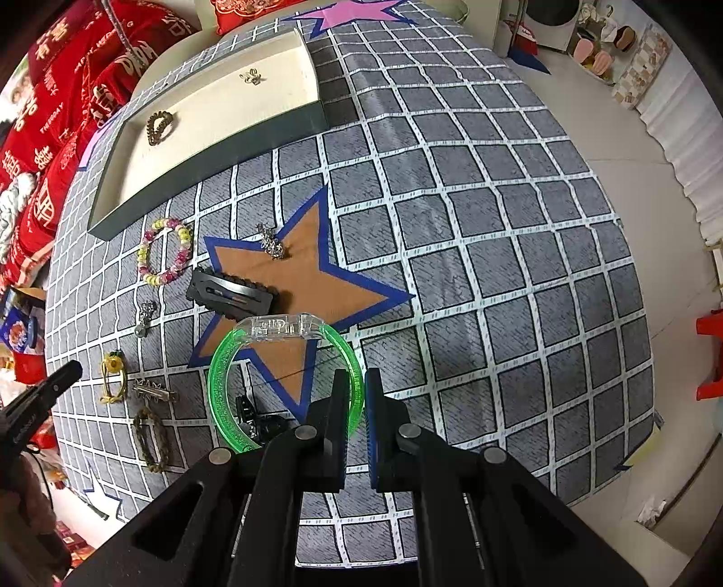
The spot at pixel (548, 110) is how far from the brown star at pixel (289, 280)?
Roughly 300 millimeters
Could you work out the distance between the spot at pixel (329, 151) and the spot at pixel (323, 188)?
Roughly 36 millimeters
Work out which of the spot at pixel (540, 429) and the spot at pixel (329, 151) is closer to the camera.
The spot at pixel (540, 429)
